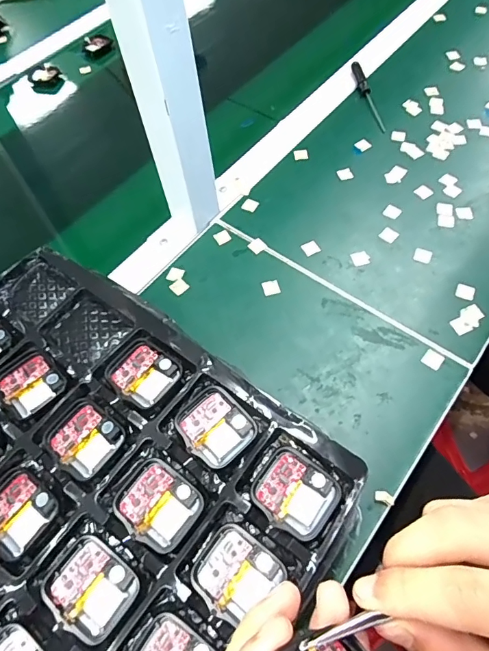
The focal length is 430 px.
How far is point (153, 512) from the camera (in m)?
0.234
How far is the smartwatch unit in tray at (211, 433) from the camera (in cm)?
25.6
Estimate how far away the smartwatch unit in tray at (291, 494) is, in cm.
23.8
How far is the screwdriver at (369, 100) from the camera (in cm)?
56.5
